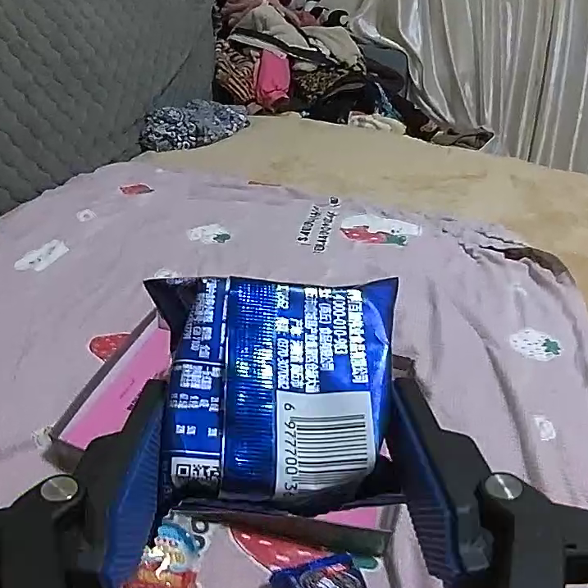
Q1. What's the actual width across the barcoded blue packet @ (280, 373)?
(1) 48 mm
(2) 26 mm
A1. 1

